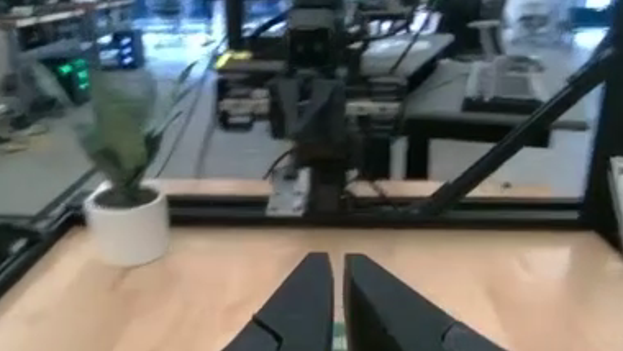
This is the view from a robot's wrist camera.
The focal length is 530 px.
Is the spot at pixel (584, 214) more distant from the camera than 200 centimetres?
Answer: No.
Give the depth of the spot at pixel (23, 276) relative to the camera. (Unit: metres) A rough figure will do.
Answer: Approximately 0.60 metres.
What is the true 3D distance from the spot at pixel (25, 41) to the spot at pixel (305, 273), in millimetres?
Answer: Approximately 4812 millimetres.
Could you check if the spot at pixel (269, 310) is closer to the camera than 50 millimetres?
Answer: No.
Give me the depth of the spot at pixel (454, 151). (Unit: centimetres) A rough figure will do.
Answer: Approximately 105 centimetres.
